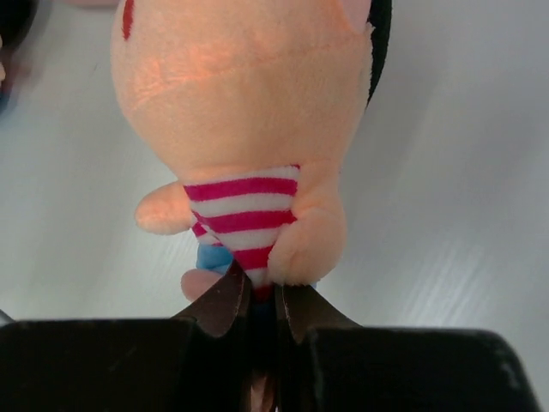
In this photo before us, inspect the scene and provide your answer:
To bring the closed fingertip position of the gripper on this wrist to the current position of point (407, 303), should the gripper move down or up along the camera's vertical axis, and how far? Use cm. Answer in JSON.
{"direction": "down", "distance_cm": 4.6}

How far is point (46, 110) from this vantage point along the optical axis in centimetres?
33.2

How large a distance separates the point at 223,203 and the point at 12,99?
1.228ft

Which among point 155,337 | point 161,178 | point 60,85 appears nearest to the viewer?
point 155,337

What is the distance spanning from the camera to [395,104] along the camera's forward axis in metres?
0.23

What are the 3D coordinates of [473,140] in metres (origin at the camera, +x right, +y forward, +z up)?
(0.132, 0.220, 0.045)

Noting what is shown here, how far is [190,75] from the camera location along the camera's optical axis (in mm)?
83

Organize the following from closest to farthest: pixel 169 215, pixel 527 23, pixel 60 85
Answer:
pixel 169 215
pixel 527 23
pixel 60 85

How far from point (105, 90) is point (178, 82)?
0.897ft

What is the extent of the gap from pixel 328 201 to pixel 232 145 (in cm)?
3.4

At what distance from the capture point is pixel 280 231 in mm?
100

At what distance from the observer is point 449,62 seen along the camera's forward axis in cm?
22.5

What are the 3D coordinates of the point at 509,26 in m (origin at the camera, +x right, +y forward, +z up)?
(0.151, 0.215, 0.118)

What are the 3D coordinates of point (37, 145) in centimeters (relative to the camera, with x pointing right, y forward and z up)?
(-23.9, 33.5, 6.4)

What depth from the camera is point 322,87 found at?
0.296ft

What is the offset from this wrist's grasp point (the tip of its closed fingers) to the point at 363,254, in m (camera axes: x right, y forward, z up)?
(0.067, 0.092, -0.013)

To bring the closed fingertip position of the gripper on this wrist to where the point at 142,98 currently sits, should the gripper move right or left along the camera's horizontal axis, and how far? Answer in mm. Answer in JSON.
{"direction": "left", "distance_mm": 31}

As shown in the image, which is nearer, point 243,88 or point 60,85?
point 243,88

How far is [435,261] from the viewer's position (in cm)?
22.7

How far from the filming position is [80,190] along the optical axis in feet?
1.04

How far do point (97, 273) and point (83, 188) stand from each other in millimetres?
81

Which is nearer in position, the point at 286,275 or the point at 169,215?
the point at 286,275

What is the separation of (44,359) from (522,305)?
25.9 cm

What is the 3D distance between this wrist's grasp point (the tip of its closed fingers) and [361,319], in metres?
0.13

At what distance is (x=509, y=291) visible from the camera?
214 mm
